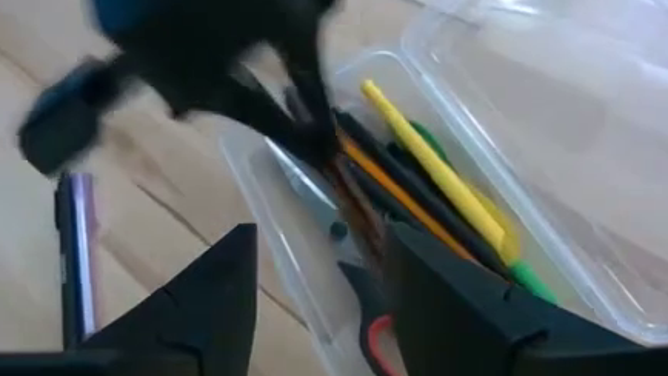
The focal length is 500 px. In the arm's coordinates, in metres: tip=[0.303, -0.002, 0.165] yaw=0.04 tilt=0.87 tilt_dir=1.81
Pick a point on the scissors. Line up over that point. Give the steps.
Scissors: pixel (376, 318)
Spot straight below the gripper: (380, 354)
Error right in the image ≈ -0.001 m
Error up in the image ≈ 0.019 m
Image right, in the arm's axes = (cos(yaw), sin(yaw)) = (cos(0.04), sin(0.04)) = (0.999, 0.040)
Image up, in the arm's axes = (-sin(yaw), cos(yaw)) = (-0.040, 0.999)
Move = error right × image right + error up × image up = -0.001 × (0.999, 0.040) + 0.019 × (-0.040, 0.999) = (-0.002, 0.019) m
Target = tip + move = (0.303, -0.002) + (-0.002, 0.019) = (0.301, 0.017) m
Length of the move = √((-0.002)² + 0.019²) = 0.019 m
Already lined up (within 0.02 m)? 0.019 < 0.02, so yes
